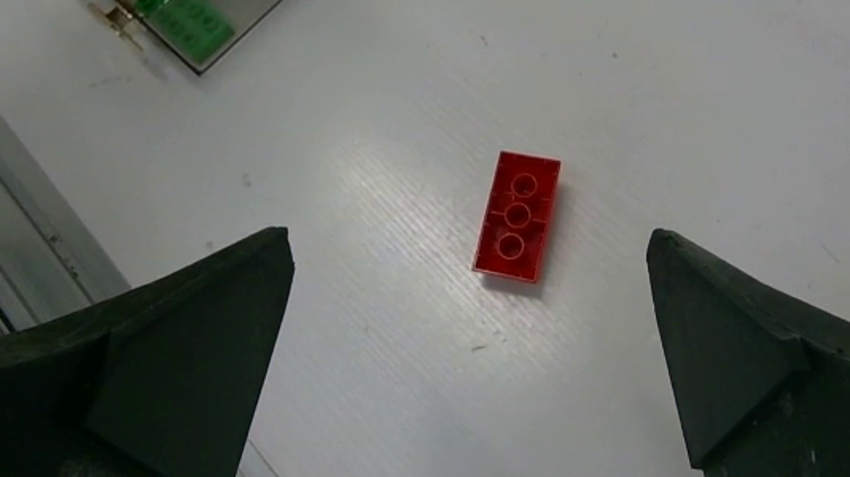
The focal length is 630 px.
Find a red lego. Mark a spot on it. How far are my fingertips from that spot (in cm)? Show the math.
Where the fingertips would meet: at (466, 245), depth ≈ 14.9 cm
Red lego: at (521, 201), depth ≈ 31.1 cm
Forward = object depth - fingertip depth = 31.1 - 14.9 = 16.2 cm
Right of the fingertips ≈ 2.1 cm
Down from the fingertips ≈ -0.1 cm
Total distance = √(forward² + right² + down²) = √(16.2² + 2.1² + (-0.1)²) = 16.3 cm
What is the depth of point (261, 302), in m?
0.13
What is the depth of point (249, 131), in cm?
36.8
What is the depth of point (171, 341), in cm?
9.6
